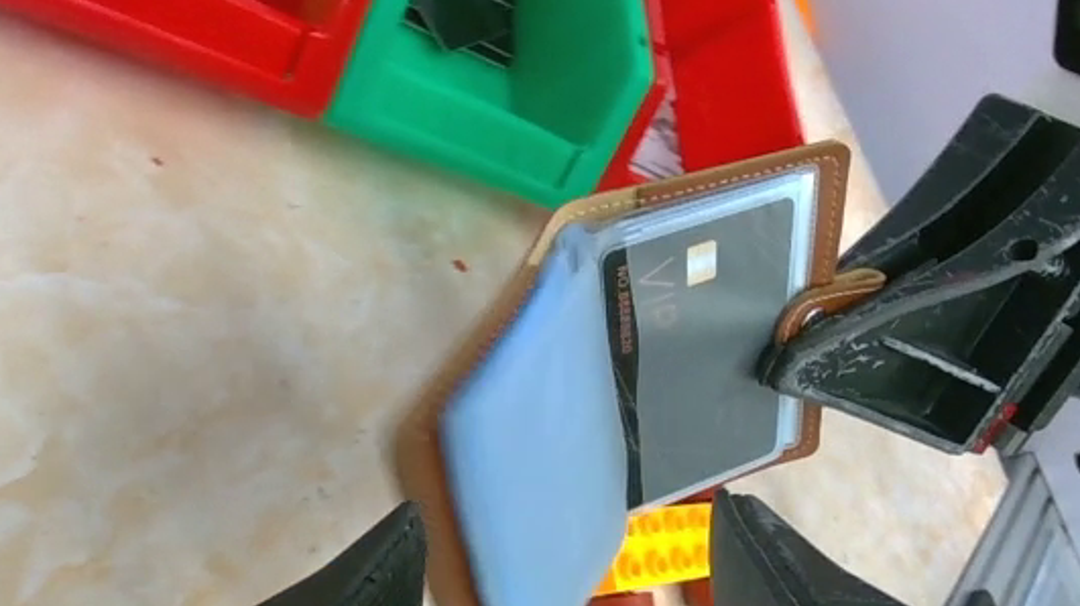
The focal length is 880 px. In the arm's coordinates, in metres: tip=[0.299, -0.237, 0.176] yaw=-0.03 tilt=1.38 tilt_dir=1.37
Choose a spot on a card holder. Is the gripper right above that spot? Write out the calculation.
Card holder: pixel (515, 515)
Going straight down, the gripper lands at: (511, 541)
Offset right in the picture: about 0.001 m
Offset up in the picture: about 0.005 m
Picture right, in the arm's axes = (cos(yaw), sin(yaw)) = (cos(-0.03), sin(-0.03)) = (1.000, -0.030)
Picture up, in the arm's axes = (-sin(yaw), cos(yaw)) = (0.030, 1.000)
Move = offset right * picture right + offset up * picture up = 0.001 * (1.000, -0.030) + 0.005 * (0.030, 1.000) = (0.001, 0.005) m
Goal = tip + move = (0.299, -0.237) + (0.001, 0.005) = (0.300, -0.232) m
Distance to move = sqrt(0.001^2 + 0.005^2) = 0.005 m
Lined up (within 0.02 m)? 0.005 < 0.02, so yes
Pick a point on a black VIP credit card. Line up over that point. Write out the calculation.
Black VIP credit card: pixel (702, 279)
Going straight down, the gripper lands at: (511, 541)
Offset right in the picture: about 0.045 m
Offset up in the picture: about 0.070 m
Picture right, in the arm's axes = (cos(yaw), sin(yaw)) = (cos(-0.03), sin(-0.03)) = (1.000, -0.030)
Picture up, in the arm's axes = (-sin(yaw), cos(yaw)) = (0.030, 1.000)
Move = offset right * picture right + offset up * picture up = 0.045 * (1.000, -0.030) + 0.070 * (0.030, 1.000) = (0.047, 0.069) m
Goal = tip + move = (0.299, -0.237) + (0.047, 0.069) = (0.346, -0.168) m
Distance to move = sqrt(0.047^2 + 0.069^2) = 0.083 m
Lined up to begin with (within 0.02 m)? 0.083 >= 0.02, so no
